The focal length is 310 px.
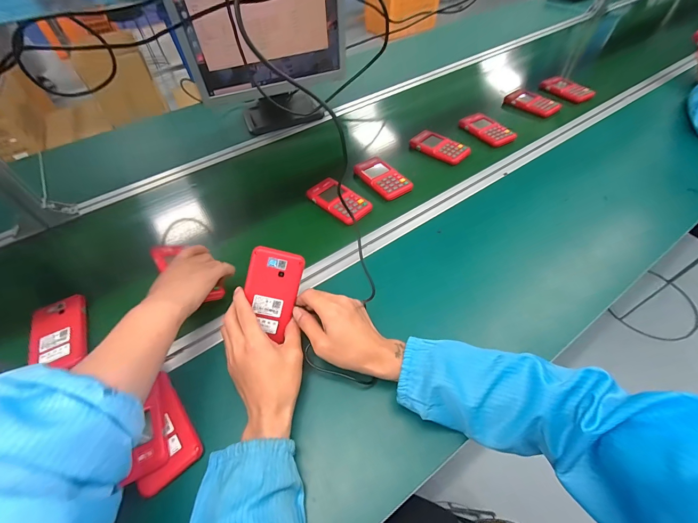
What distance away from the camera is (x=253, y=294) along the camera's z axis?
0.417 meters

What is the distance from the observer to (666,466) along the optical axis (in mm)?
229

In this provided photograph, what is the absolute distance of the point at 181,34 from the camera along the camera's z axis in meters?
0.626

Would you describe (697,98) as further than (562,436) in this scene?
Yes

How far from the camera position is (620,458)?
0.271m

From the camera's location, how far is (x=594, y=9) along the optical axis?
109.2cm

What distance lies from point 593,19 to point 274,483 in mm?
1655

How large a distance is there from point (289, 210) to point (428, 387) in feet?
2.023

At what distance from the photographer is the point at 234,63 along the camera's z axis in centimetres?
68.8

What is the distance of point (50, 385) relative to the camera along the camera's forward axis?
9.61 inches

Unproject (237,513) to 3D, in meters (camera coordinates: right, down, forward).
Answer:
(-0.100, 0.225, 0.280)

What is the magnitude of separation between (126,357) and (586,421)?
43.9cm

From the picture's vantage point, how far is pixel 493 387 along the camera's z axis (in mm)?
344

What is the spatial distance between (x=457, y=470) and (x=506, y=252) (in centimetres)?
82.7

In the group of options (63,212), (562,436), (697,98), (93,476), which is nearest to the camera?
(93,476)

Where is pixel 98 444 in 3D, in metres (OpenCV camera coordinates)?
(-0.199, 0.145, 0.249)

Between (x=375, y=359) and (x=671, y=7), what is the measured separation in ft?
6.299

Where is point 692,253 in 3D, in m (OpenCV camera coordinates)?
(1.127, -0.025, 1.027)

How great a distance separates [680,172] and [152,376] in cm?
104.4

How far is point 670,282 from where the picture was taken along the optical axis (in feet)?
3.977

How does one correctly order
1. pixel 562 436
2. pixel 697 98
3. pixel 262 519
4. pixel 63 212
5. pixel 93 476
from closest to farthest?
1. pixel 93 476
2. pixel 262 519
3. pixel 562 436
4. pixel 63 212
5. pixel 697 98

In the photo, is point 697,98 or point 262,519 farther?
point 697,98

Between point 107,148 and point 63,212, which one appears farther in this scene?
point 107,148
